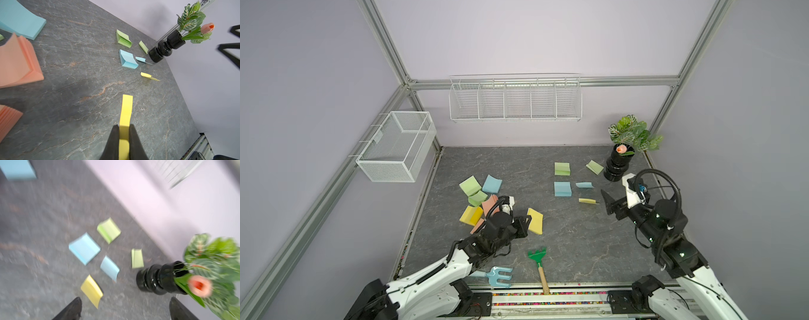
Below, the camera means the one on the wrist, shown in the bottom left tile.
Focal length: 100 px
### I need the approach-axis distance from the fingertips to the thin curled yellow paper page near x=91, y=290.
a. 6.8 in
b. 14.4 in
a

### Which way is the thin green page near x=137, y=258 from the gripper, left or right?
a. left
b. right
b

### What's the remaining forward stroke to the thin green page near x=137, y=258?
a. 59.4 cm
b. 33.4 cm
b

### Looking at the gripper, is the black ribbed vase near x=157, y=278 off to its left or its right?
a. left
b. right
b

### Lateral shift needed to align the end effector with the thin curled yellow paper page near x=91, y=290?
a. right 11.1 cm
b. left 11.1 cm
b

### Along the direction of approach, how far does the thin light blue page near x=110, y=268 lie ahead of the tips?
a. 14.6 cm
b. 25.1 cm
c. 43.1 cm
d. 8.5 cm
b

